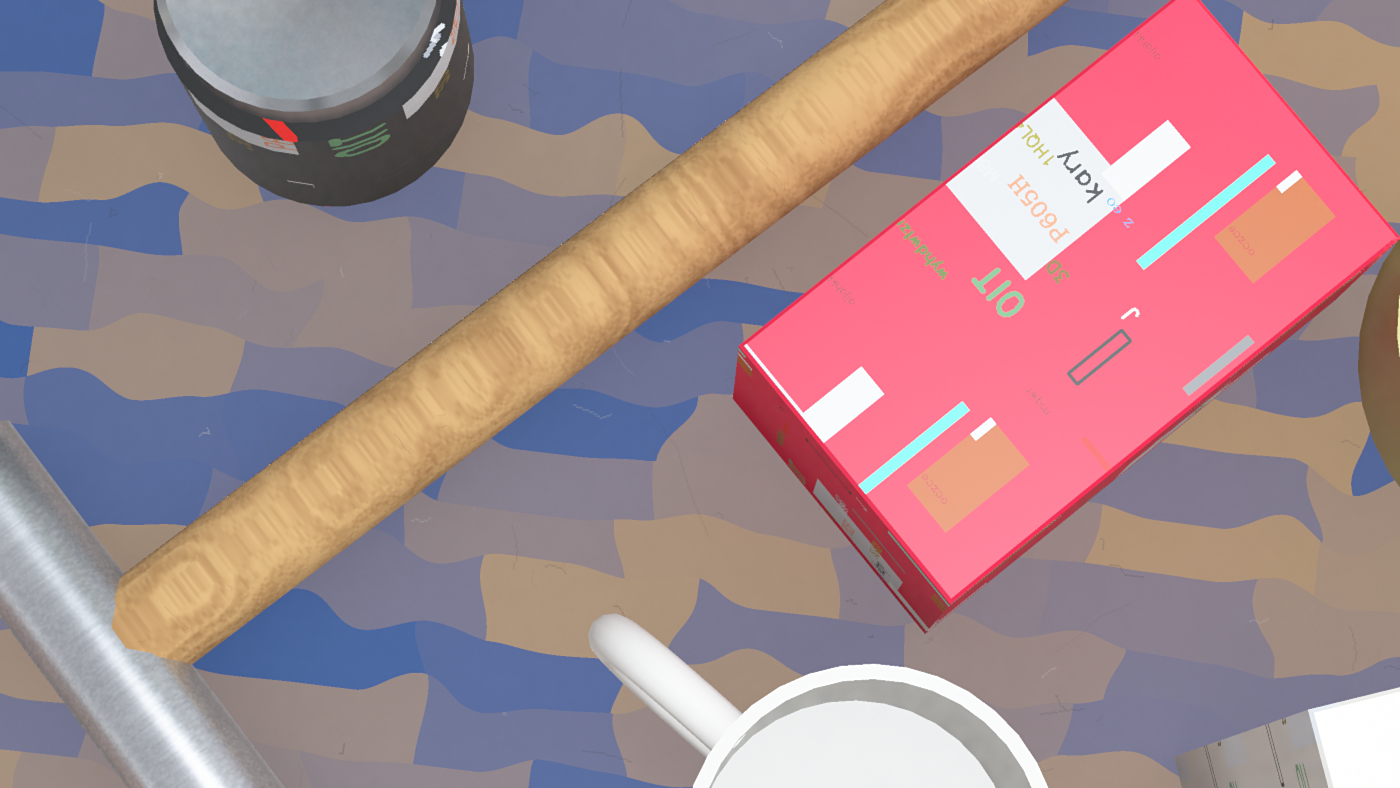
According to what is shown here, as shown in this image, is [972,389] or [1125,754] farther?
[1125,754]

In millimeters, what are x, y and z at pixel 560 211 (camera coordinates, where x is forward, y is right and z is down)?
(878, -31, -41)

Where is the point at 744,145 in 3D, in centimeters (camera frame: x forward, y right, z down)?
(85.5, 1.0, -5.4)

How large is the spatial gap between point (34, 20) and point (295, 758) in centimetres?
17.7

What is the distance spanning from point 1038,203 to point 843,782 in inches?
5.63

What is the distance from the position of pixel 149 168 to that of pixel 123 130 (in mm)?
11

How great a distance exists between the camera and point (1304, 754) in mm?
694

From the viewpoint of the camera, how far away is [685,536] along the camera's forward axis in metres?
0.868

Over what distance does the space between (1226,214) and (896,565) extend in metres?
0.101

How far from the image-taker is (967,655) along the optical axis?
0.865 meters

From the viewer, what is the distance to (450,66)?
32.31 inches

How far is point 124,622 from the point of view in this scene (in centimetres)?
83.9

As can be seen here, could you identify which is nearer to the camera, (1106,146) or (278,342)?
(1106,146)

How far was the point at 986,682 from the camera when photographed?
864mm

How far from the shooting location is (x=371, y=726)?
86.2cm

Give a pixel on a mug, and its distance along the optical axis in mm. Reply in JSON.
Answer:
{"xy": [823, 724], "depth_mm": 859}

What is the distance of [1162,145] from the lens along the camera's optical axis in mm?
798
